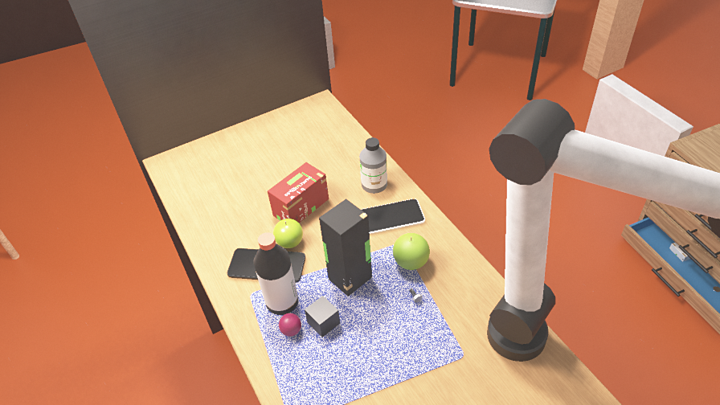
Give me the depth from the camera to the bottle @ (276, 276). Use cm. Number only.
110.2

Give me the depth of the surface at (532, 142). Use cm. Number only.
76.6

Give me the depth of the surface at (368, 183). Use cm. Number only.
138.8

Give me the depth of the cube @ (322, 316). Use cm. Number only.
113.1

